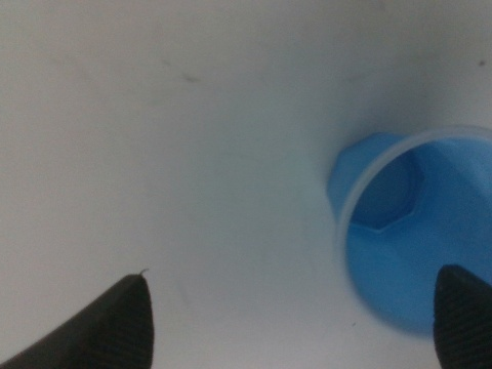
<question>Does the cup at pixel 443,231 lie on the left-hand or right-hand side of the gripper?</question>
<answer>right</answer>
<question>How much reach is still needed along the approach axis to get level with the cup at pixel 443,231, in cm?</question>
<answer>8.5</answer>
